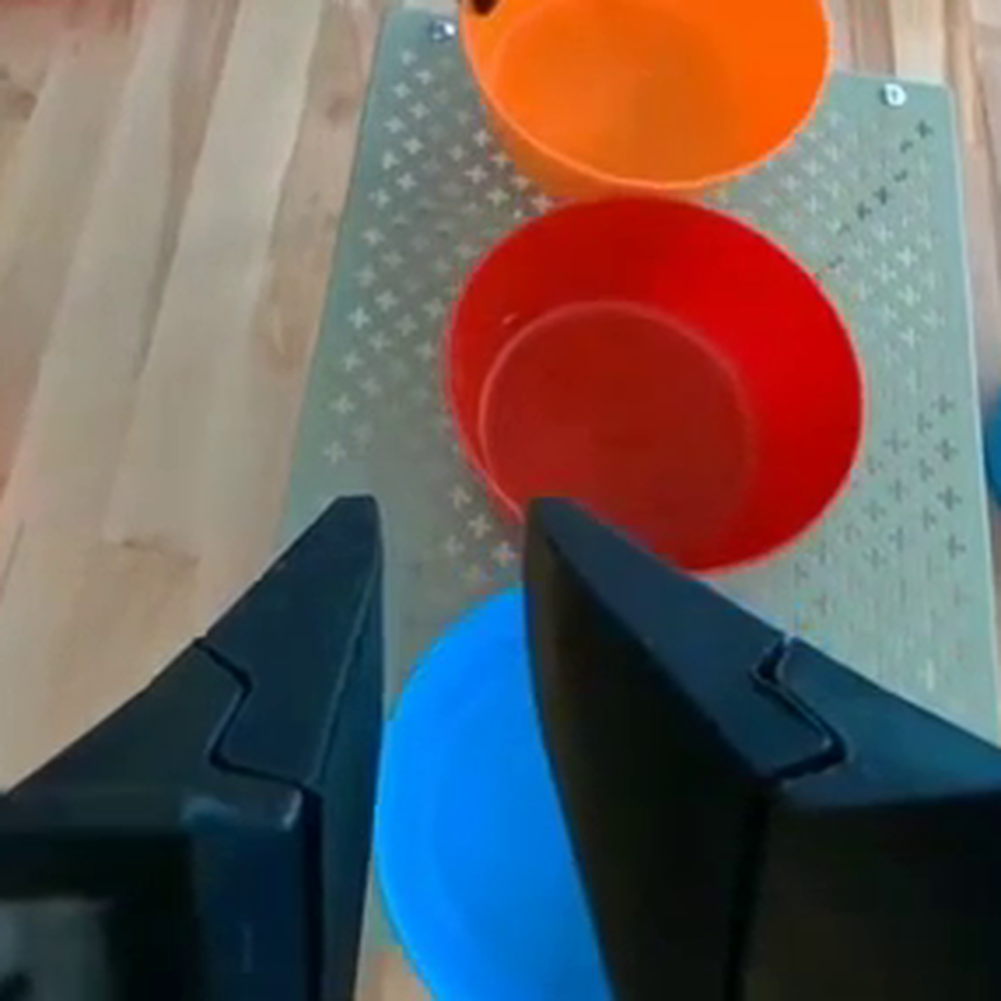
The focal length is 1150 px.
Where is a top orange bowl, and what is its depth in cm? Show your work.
Location: (649, 50)
Edge pixels: (463, 39), (827, 27)
Size in the image = √((827 − 463)² + (39 − 27)²) = 364 px
Physical size ≈ 12.1 cm
Distance from the camera = focal length × physical size / size in the image = 1150 × 12.1 / 364 = 38.2 cm
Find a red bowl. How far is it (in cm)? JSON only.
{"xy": [649, 355], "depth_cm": 36.5}
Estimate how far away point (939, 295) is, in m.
0.388
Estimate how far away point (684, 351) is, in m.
0.366
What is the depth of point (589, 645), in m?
0.086
